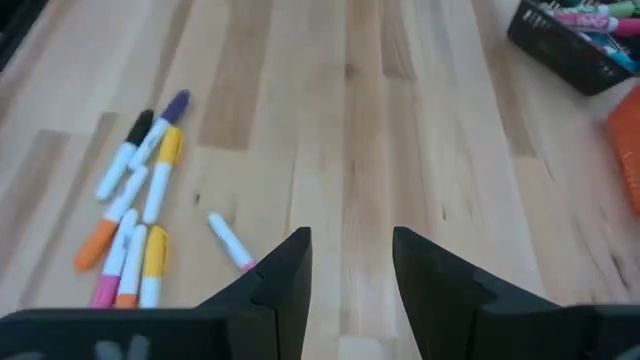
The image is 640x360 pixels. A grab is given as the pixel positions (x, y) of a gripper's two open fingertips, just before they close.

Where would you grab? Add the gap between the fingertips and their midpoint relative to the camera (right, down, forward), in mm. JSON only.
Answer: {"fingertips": [[209, 252], [246, 228]], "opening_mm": 33, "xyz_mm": [-72, 45, 254]}

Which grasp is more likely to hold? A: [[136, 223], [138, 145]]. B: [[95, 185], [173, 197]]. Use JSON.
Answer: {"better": "B", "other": "too_narrow"}

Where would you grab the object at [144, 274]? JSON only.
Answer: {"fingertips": [[90, 179], [182, 183]]}

